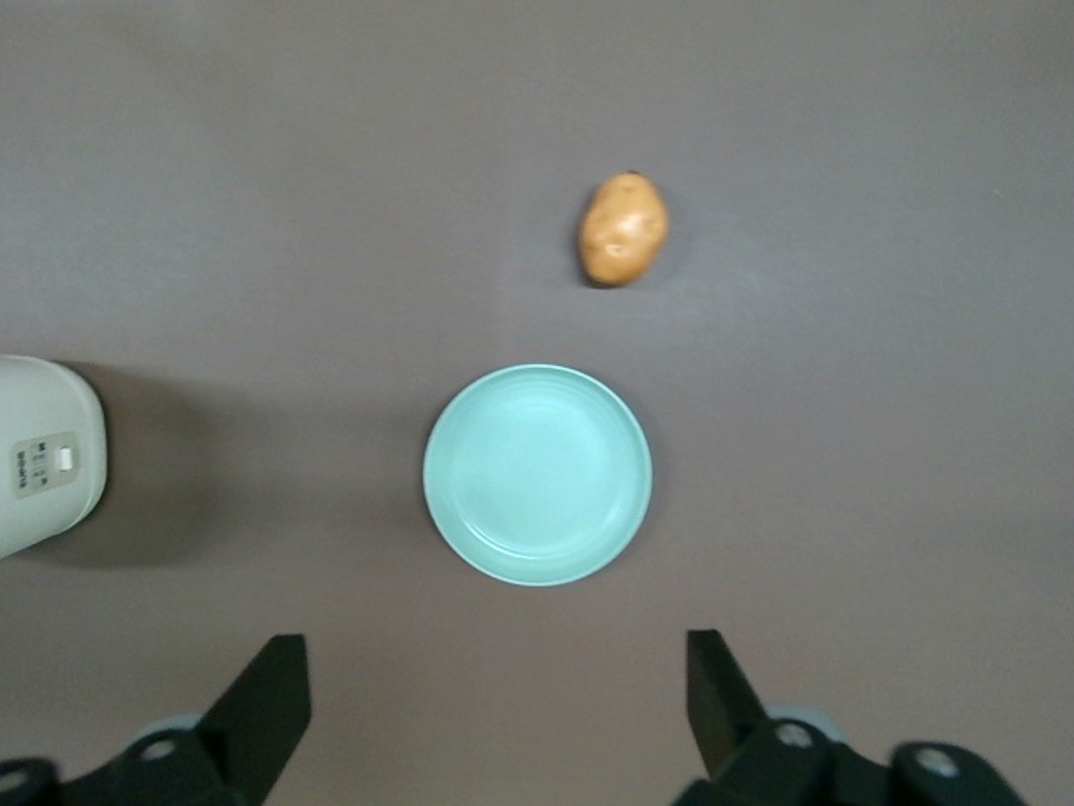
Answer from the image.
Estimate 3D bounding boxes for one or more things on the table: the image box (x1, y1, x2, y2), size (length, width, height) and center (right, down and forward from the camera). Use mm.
- turquoise plate: [423, 364, 653, 586]; [194, 193, 19]; [0, 65, 578] mm

